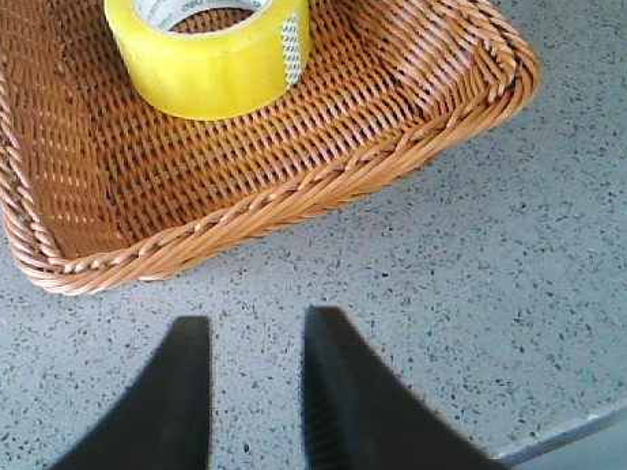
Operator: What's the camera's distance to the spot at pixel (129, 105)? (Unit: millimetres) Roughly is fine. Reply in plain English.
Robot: It's about 366 millimeters away.
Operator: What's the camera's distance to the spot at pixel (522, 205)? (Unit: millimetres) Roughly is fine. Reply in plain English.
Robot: It's about 332 millimeters away.
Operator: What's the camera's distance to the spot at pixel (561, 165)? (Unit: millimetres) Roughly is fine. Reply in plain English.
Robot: It's about 341 millimeters away.
